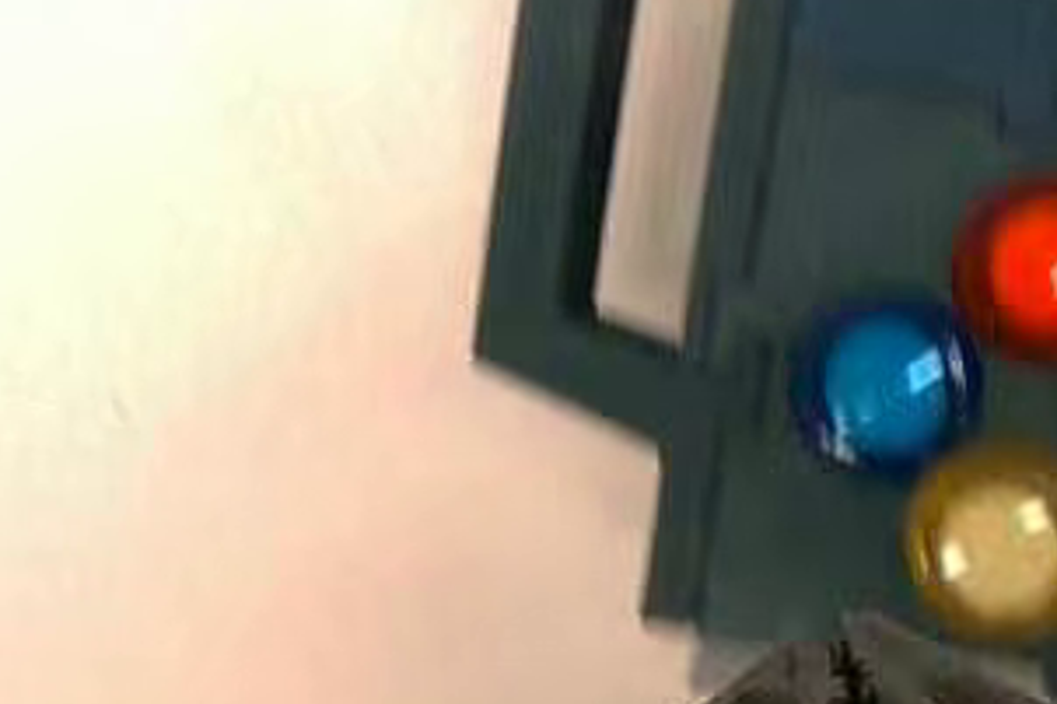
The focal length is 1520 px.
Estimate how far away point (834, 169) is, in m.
0.25
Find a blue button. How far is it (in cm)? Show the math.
Position in the image: (890, 362)
Edges: (796, 387), (978, 387)
Apparent span = 978 - 796 = 182 px
Real span ~ 3.0 cm
Depth = focal length * real span / apparent span = 1520 * 3.0 / 182 = 25.1 cm
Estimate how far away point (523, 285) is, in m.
0.26
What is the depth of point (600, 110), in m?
0.27
